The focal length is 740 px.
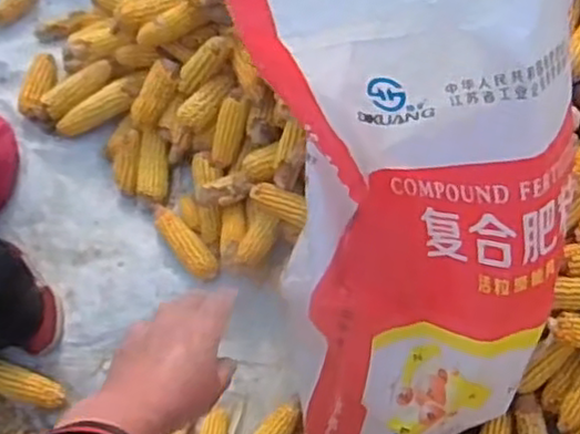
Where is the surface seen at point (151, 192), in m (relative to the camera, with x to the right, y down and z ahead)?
(-0.256, -0.048, 1.504)

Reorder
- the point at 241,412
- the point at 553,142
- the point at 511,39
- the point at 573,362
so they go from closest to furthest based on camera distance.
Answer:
the point at 511,39 → the point at 553,142 → the point at 573,362 → the point at 241,412

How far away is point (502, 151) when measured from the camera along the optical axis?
0.859m

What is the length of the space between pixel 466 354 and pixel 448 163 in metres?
0.266

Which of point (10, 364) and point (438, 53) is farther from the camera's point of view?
point (10, 364)

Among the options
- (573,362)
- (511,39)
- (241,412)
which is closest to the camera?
(511,39)

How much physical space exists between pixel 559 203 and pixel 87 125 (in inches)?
39.60

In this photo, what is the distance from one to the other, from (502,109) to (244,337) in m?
0.746

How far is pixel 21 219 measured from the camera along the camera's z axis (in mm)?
1583

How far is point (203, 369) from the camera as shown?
54.2 centimetres

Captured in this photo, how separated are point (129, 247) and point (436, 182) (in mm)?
779

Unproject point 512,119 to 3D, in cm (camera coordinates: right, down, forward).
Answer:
(25.9, -11.4, 82.8)

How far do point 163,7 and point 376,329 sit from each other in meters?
0.794

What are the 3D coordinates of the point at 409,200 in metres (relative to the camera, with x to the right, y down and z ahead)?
(0.157, -0.021, 0.946)

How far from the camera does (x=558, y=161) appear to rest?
2.877ft

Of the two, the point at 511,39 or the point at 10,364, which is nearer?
the point at 511,39

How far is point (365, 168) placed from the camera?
955 millimetres

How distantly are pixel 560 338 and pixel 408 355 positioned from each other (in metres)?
0.271

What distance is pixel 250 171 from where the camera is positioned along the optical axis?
1.353 meters

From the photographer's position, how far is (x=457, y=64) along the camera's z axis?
81.1 cm

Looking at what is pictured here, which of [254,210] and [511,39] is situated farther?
[254,210]

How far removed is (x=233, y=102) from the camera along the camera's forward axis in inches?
54.11

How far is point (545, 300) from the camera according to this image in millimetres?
937
